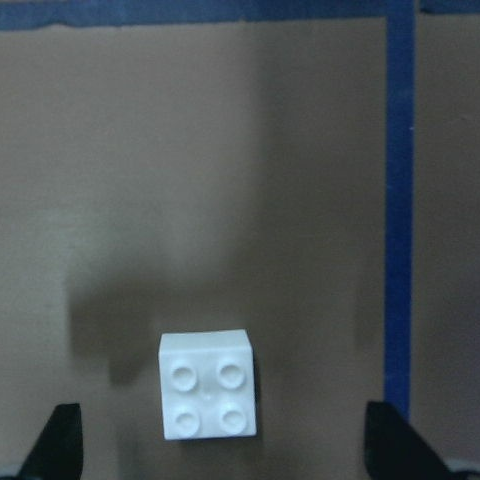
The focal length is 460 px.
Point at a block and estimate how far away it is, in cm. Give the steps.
Pixel: (205, 367)
Endpoints: (204, 332), (209, 437)
Size in pixels = sqrt((209 - 204)^2 + (437 - 332)^2) = 105 px
Real size: about 3.7 cm
Depth = focal length * real size / size in pixels = 460 * 3.7 / 105 = 16.2 cm
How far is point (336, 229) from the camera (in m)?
0.174
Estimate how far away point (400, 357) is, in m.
0.179
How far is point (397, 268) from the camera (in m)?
0.175
